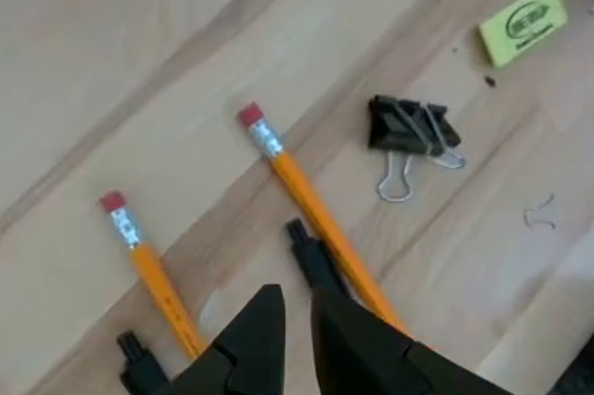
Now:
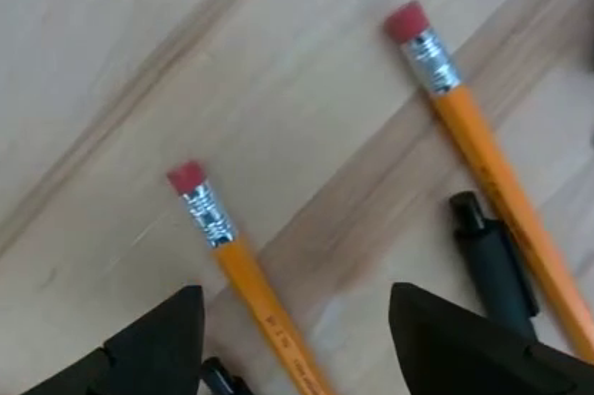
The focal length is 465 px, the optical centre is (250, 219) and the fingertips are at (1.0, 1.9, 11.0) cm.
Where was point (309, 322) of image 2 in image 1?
[198, 307]
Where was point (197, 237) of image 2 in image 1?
[118, 242]
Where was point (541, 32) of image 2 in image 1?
[335, 124]
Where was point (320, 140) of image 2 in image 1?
[198, 185]
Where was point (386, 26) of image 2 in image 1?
[239, 116]
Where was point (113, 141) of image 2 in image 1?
[64, 179]
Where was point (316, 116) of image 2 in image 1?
[196, 170]
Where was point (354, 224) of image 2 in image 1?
[225, 239]
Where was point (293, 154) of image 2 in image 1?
[183, 192]
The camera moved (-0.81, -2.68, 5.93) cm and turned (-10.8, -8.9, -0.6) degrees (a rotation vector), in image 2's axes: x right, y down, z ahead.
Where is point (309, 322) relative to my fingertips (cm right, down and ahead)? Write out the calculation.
Same point in image 1: (198, 307)
Lens distortion: small
Corrected for the turn = (198, 307) rotated by (10.8, 8.9, 0.6) degrees = (270, 218)
Disparity in y = 218 - 322 = -104 px
Pixels from centre = 218 - 219 = -1 px
Depth = (focal length * move down - pixels from centre * move ahead) / disparity = (465 * (-2.68) - (-1) * 5.93) / (-104) = (-1246.2 - (-5.93)) / (-104) = -1240.27 / (-104) = 11.9 cm
Right of the camera = (x - centre x) * depth / focal length = (309 - 250) * 11.9 / 465 = 1.5 cm
Down from the camera = (y - centre y) * depth / focal length = (322 - 219) * 11.9 / 465 = 2.6 cm
Offset = (right, down, depth) - fingertips = (1.5, 2.6, 11.9) - (1.0, 1.9, 11.0) = (0.5, 0.7, 0.9) cm
Between the fingers? maybe
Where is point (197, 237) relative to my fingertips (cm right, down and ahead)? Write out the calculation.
Same point in image 1: (118, 242)
Lens distortion: small
Corrected for the turn = (118, 242) rotated by (10.8, 8.9, 0.6) degrees = (193, 153)
Disparity in y = 153 - 237 = -84 px
Pixels from centre = 153 - 219 = -66 px
Depth = (focal length * move down - pixels from centre * move ahead) / disparity = (465 * (-2.68) - (-66) * 5.93) / (-84) = (-1246.2 - (-391.38)) / (-84) = -854.82 / (-84) = 10.2 cm
Right of the camera = (x - centre x) * depth / focal length = (197 - 250) * 10.2 / 465 = -1.2 cm
Down from the camera = (y - centre y) * depth / focal length = (237 - 219) * 10.2 / 465 = 0.4 cm
Offset = (right, down, depth) - fingertips = (-1.2, 0.4, 10.2) - (1.0, 1.9, 11.0) = (-2.2, -1.5, -0.8) cm
Between the fingers? maybe
